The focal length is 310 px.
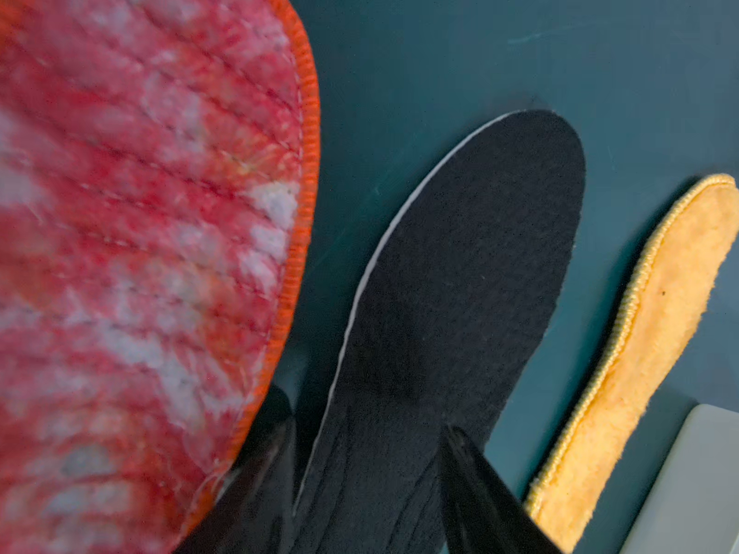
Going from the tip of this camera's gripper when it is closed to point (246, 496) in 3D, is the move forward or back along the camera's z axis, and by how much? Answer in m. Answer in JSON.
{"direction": "back", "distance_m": 0.029}

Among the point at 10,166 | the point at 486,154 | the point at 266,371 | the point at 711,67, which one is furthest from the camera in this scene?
the point at 711,67

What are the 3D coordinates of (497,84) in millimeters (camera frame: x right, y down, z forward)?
(43, -61, 104)

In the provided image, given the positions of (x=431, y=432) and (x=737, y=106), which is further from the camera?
(x=737, y=106)

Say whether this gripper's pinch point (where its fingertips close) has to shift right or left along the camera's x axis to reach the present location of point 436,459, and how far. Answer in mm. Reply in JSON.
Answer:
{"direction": "right", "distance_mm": 24}

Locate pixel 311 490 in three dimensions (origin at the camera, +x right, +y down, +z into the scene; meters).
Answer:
(-0.017, 0.060, 0.094)

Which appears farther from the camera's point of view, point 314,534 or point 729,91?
point 729,91

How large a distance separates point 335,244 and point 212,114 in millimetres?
41

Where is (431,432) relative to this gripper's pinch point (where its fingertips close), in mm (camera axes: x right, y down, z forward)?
(21, 3, 14)

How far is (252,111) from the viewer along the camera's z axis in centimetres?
6.9

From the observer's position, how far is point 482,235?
0.10 metres

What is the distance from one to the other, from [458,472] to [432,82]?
0.336 ft

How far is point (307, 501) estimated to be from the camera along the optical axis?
0.308 feet

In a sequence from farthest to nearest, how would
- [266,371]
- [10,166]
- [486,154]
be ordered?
[486,154]
[266,371]
[10,166]

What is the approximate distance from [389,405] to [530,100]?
0.11m

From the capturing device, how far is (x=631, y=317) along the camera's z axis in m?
0.15

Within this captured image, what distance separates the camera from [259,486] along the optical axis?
2.77 inches

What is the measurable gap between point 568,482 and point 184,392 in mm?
179

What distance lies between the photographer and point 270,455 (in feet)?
0.26

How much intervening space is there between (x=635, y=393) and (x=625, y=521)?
0.10 meters

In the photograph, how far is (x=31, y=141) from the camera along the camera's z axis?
55mm

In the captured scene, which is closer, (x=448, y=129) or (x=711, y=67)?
(x=448, y=129)

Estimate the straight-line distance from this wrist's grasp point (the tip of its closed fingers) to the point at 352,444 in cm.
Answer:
0.6

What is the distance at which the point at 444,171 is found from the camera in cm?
9.6

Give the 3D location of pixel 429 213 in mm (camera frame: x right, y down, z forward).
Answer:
(18, -18, 96)

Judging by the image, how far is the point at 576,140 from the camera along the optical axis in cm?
11.5

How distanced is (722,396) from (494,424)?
10.12 inches
